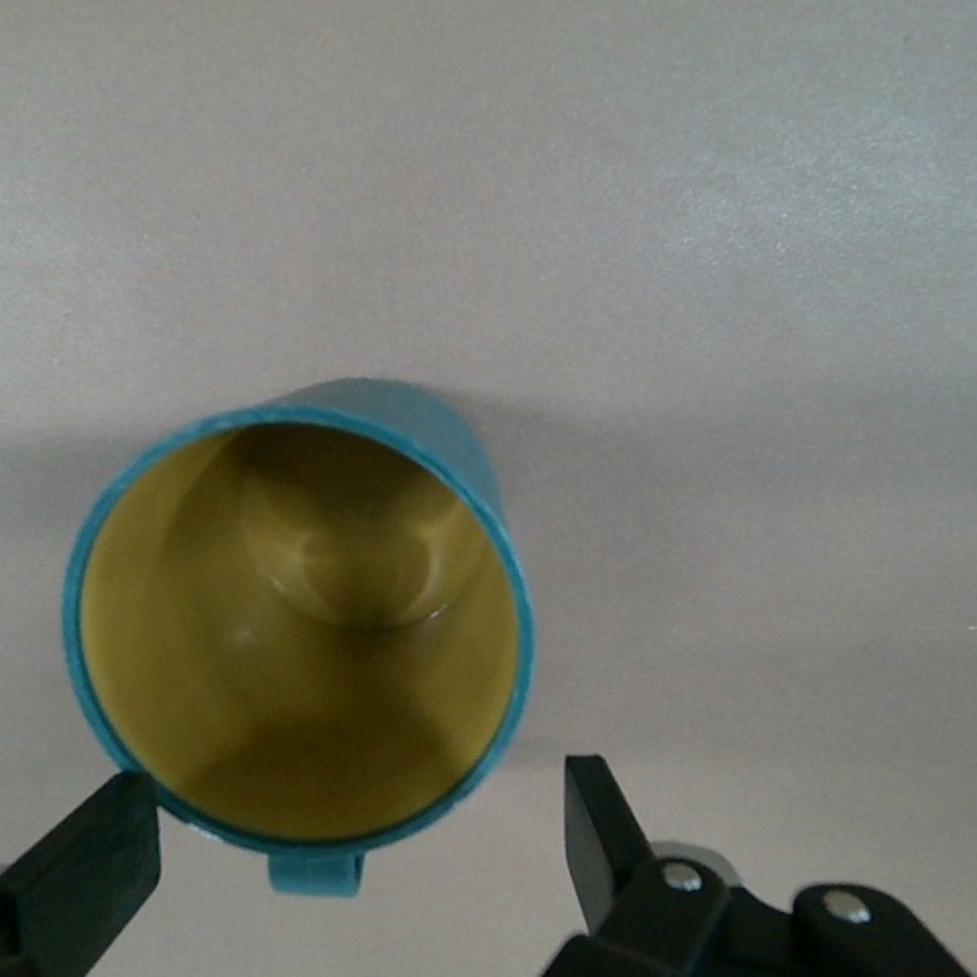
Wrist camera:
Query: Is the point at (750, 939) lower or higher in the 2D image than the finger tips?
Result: In the 2D image, the point at (750, 939) appears lower than the finger tips.
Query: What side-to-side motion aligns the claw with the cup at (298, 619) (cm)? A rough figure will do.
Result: Maybe 2 cm left.
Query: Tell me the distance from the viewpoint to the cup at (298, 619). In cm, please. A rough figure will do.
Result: Roughly 21 cm from the viewpoint.
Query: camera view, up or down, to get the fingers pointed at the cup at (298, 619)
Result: In the picture, up.
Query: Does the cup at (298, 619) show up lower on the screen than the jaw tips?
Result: No.
